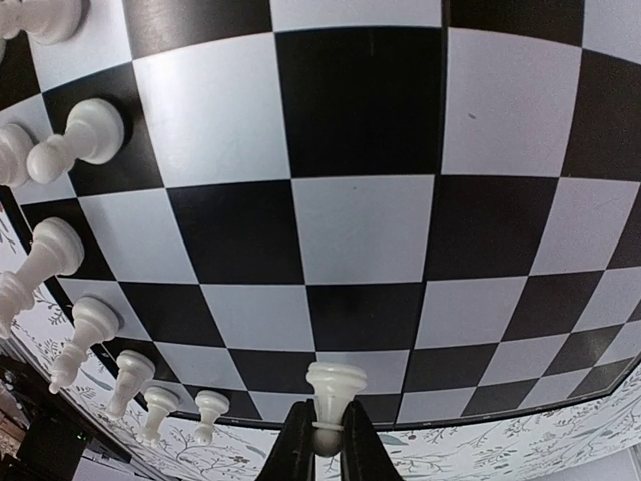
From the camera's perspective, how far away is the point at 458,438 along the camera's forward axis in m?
0.198

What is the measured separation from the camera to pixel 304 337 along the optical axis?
10.6 cm

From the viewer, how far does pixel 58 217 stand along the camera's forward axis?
8.4 cm

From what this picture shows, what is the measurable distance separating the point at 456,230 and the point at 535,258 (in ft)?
0.092

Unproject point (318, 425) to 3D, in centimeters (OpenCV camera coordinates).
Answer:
(-0.1, 4.9, 8.1)

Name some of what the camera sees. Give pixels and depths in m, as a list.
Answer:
- board (361, 220): 0.080 m
- white pawn (334, 387): 0.083 m

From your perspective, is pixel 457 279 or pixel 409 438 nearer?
pixel 457 279

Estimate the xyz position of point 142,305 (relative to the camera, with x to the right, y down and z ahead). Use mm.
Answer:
(-61, 23, 104)

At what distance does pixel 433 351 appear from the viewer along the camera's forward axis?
0.355ft

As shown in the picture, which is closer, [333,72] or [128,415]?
[333,72]

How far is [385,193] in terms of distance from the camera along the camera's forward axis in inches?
2.96

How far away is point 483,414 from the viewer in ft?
0.463

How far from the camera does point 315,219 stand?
0.080 meters

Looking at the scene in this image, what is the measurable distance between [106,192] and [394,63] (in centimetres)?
7.7

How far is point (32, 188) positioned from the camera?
78 millimetres

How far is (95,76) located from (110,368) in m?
0.139

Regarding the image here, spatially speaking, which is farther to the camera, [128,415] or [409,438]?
[128,415]

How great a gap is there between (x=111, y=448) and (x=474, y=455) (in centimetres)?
36.6
